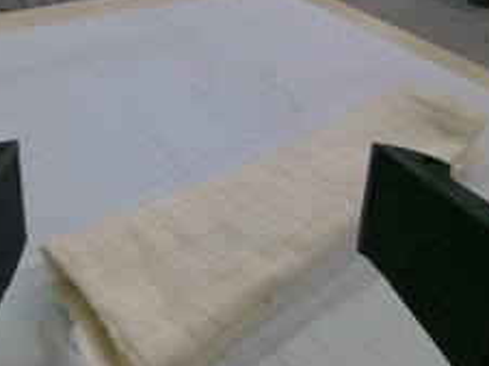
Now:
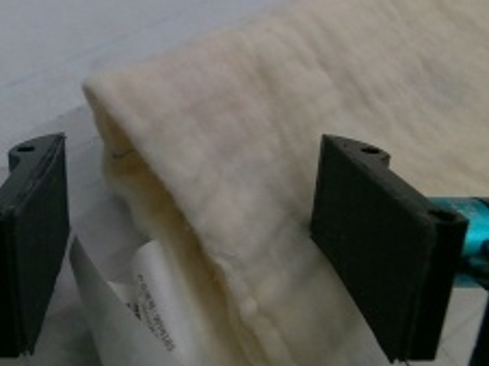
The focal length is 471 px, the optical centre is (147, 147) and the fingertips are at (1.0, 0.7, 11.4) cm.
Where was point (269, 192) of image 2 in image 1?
[136, 290]
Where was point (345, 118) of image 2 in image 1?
[179, 252]
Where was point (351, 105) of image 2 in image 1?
[182, 246]
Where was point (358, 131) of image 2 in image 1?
[187, 257]
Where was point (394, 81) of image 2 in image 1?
[205, 233]
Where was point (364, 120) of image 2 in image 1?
[190, 252]
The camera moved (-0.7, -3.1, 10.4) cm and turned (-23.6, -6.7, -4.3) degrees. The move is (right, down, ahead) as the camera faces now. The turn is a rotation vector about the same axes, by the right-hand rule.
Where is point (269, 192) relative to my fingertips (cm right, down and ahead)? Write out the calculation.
Same point in image 1: (136, 290)
Lens distortion: small
Without the rotation = (136, 290) rotated by (23.6, 6.7, 4.3) degrees = (188, 93)
Shift in y = 93 - 192 = -99 px
Pixels from centre = 93 - 147 = -54 px
Depth = (focal length * move down - pixels from centre * move ahead) / shift = (471 * (-3.1) - (-54) * 10.4) / (-99) = (-1460.1 - (-561.6)) / (-99) = -898.5 / (-99) = 9.1 cm
Right of the camera = (x - centre x) * depth / focal length = (269 - 147) * 9.1 / 471 = 2.4 cm
Down from the camera = (y - centre y) * depth / focal length = (192 - 147) * 9.1 / 471 = 0.9 cm
Offset = (right, down, depth) - fingertips = (2.4, 0.9, 9.1) - (1.0, 0.7, 11.4) = (1.4, 0.2, -2.3) cm
Would closing now pinch that exact spot? yes
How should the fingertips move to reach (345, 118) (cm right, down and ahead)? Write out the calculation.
Same point in image 1: (179, 252)
Lens distortion: small
Without the rotation = (179, 252) rotated by (23.6, 6.7, 4.3) degrees = (235, 59)
Shift in x = 235 - 345 = -110 px
Pixels from centre = 235 - 147 = 88 px
Depth = (focal length * move right - pixels from centre * move ahead) / shift = (471 * (-0.7) - 88 * 10.4) / (-110) = (-329.7 - 915.2) / (-110) = -1244.9 / (-110) = 11.3 cm
Right of the camera = (x - centre x) * depth / focal length = (345 - 147) * 11.3 / 471 = 4.8 cm
Down from the camera = (y - centre y) * depth / focal length = (118 - 147) * 11.3 / 471 = -0.7 cm
Offset = (right, down, depth) - fingertips = (4.8, -0.7, 11.3) - (1.0, 0.7, 11.4) = (3.8, -1.4, -0.1) cm
Would closing now pinch that exact spot? maybe
